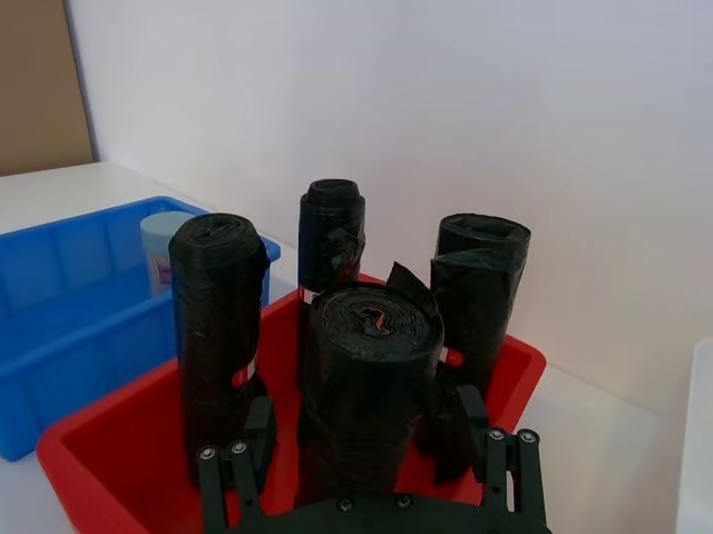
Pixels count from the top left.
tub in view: YES
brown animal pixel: brown animal not visible
